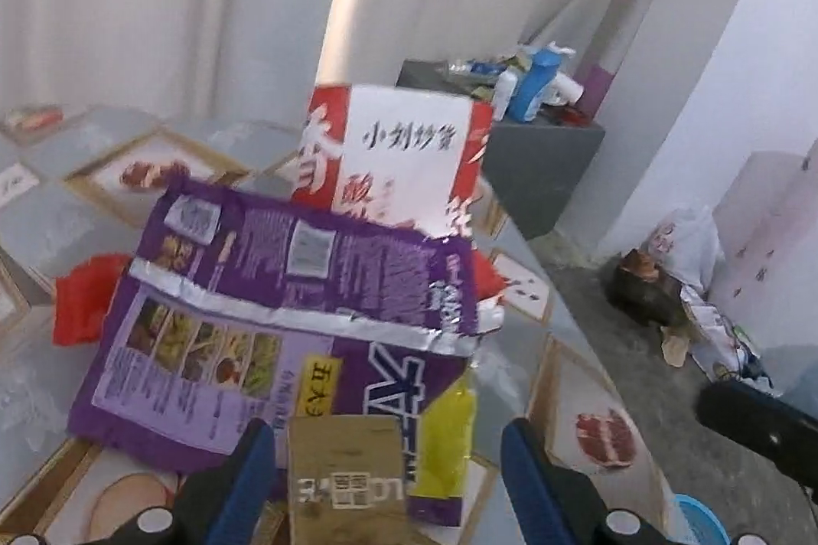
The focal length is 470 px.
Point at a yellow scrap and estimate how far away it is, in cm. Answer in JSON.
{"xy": [448, 437], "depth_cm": 24.2}
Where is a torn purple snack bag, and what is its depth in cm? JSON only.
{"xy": [260, 330], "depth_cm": 24.8}
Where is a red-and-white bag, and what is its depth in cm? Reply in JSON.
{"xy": [405, 158], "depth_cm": 31.1}
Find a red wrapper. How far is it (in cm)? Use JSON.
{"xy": [84, 299], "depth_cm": 22.2}
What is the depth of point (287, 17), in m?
0.809
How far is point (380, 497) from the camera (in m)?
0.200
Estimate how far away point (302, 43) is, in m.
0.863
